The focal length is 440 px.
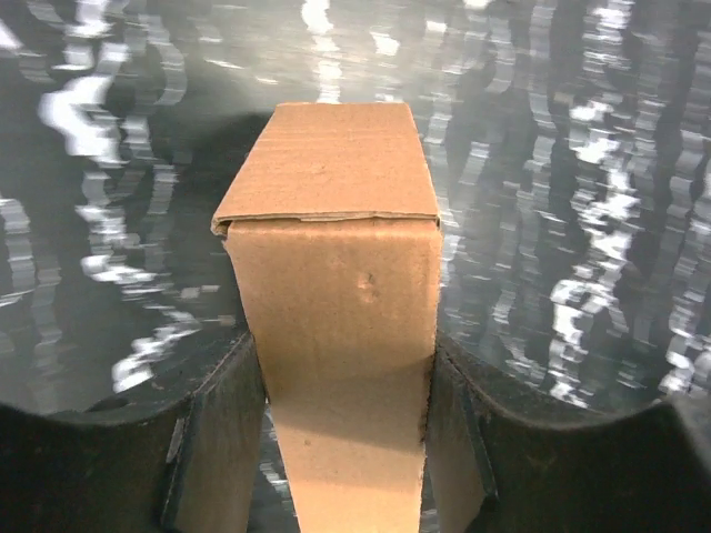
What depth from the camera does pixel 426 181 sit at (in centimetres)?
10.9

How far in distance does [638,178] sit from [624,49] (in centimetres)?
9.5

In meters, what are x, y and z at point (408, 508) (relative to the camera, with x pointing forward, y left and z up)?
(0.069, -0.010, -0.038)

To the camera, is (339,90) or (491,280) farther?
(491,280)

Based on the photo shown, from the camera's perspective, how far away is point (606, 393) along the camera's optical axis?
41.1 centimetres

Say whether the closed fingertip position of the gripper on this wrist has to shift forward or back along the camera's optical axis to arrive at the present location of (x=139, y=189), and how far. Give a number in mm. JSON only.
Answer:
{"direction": "forward", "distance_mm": 81}

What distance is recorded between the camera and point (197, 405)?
7.2 cm

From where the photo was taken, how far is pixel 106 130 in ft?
0.709

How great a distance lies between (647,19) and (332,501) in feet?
1.114

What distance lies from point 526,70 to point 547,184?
0.079 metres

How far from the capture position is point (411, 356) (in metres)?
0.102

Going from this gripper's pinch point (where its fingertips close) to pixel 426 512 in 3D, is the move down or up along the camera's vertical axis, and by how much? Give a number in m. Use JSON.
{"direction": "down", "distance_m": 0.018}

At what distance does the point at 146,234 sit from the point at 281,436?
0.192 metres

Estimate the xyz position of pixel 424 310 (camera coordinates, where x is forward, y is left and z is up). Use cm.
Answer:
(10.9, -1.9, -1.0)

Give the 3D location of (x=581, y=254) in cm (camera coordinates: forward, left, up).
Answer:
(33.7, -18.2, 1.1)

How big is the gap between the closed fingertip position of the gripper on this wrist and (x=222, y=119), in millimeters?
142

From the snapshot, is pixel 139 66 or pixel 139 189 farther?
pixel 139 189

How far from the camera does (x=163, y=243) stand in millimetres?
244

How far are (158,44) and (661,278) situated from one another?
0.416 meters

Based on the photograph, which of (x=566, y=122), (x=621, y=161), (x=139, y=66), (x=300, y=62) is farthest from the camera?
(x=621, y=161)

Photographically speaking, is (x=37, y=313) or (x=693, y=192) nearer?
(x=37, y=313)

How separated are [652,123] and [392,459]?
1.110ft

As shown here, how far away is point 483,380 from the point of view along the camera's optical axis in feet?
0.304

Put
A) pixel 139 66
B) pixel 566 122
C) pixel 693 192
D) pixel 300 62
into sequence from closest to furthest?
pixel 139 66 < pixel 300 62 < pixel 566 122 < pixel 693 192

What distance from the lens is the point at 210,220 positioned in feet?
0.809

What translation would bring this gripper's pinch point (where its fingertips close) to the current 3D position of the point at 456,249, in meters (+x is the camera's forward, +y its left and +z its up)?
(0.152, -0.077, 0.033)

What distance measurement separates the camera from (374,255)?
0.099 meters
